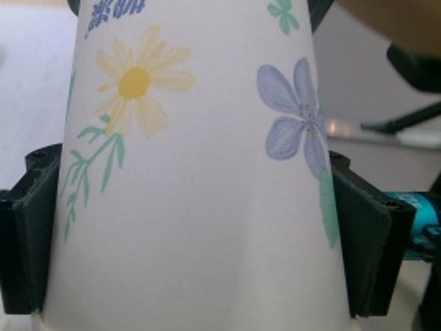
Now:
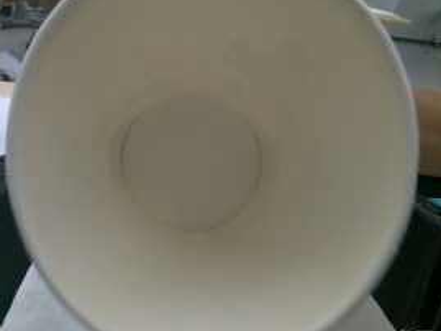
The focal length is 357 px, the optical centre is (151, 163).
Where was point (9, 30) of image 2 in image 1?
out of view
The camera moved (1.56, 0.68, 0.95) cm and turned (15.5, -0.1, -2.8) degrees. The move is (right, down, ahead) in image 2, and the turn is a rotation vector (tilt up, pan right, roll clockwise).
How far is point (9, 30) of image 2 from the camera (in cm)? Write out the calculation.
Same point in image 1: out of view, so can't triangulate
Depth ≈ 360.7 cm
